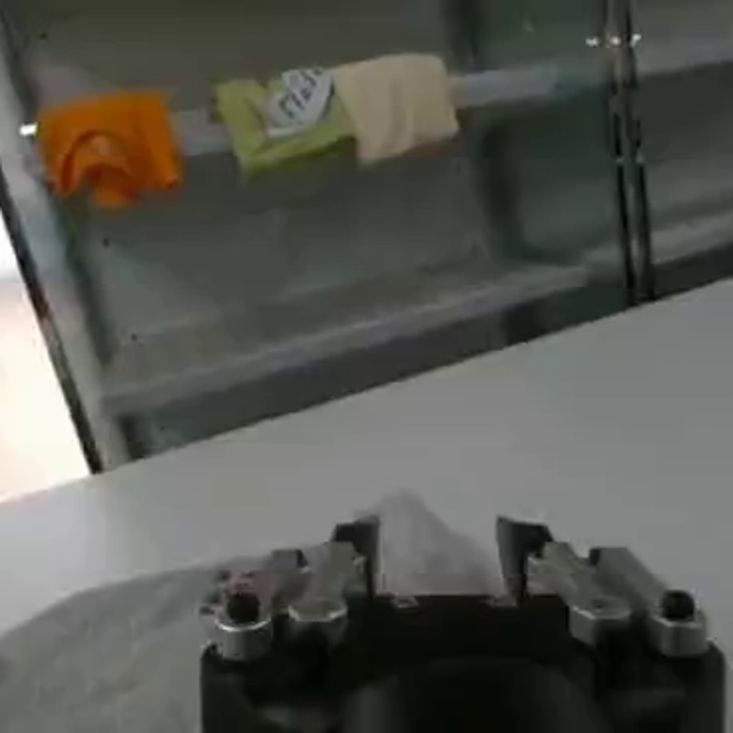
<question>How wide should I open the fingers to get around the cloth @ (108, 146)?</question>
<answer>It measures about 0.181 metres.</answer>
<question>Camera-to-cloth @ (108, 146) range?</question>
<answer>That's 0.938 metres.</answer>
